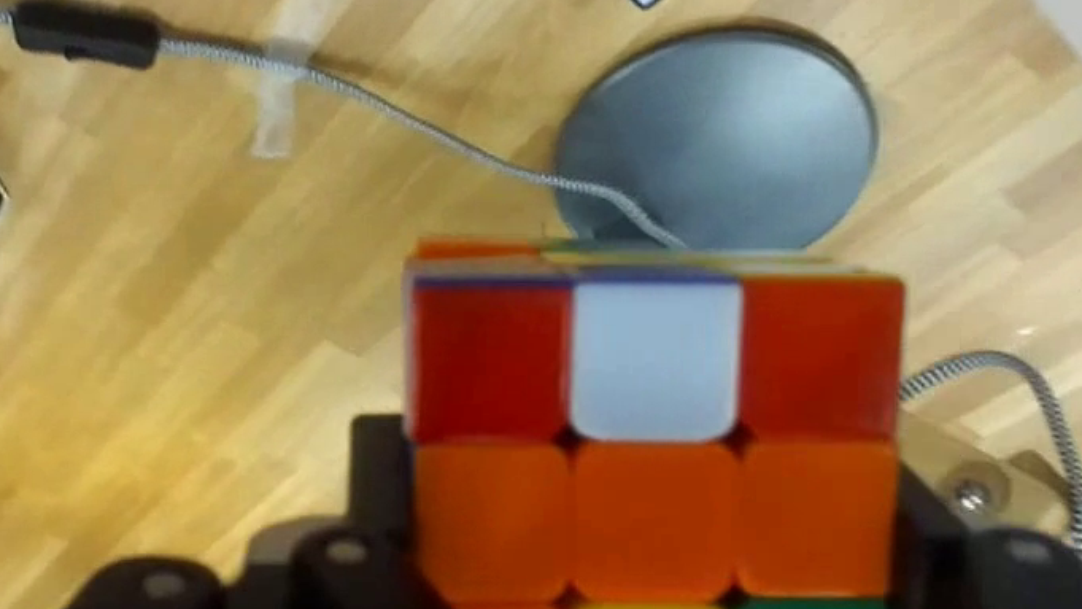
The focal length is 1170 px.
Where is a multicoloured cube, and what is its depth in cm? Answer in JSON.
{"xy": [650, 390], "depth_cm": 13.6}
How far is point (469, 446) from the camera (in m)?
0.135
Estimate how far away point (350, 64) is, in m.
0.517
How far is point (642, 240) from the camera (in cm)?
58.9
